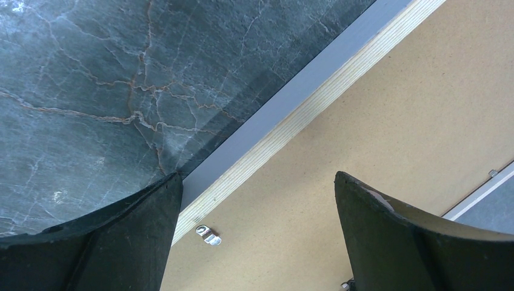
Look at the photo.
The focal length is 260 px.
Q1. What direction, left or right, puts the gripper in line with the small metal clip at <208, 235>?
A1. left

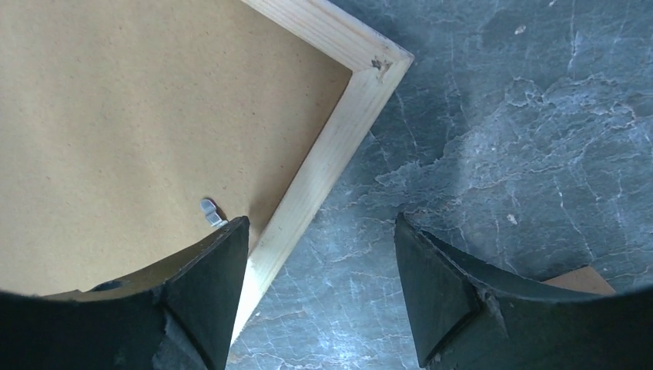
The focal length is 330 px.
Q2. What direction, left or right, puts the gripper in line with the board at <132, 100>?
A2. left

